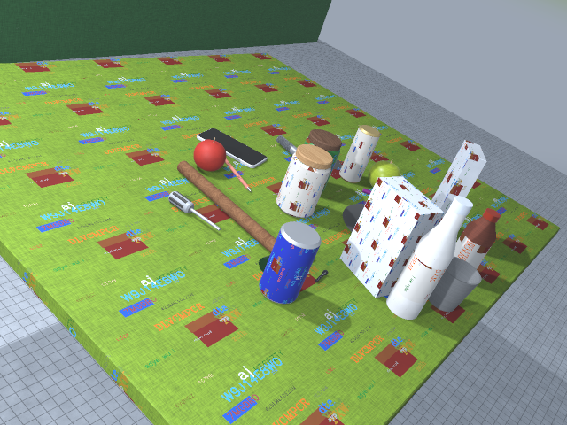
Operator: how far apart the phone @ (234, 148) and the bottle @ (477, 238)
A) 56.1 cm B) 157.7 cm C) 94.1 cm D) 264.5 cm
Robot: A
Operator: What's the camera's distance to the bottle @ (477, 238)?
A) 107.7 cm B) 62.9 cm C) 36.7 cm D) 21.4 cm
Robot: A
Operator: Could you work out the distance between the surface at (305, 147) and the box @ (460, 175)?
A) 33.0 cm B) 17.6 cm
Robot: A
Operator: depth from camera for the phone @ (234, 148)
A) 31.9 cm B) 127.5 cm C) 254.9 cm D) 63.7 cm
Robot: B
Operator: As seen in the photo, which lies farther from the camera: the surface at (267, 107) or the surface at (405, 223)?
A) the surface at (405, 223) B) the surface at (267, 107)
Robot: B
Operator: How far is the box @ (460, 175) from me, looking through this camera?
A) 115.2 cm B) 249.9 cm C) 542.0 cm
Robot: A
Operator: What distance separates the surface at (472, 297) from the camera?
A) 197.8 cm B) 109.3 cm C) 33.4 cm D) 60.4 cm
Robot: B
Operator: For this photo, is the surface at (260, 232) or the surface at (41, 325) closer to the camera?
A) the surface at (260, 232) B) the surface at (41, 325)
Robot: A
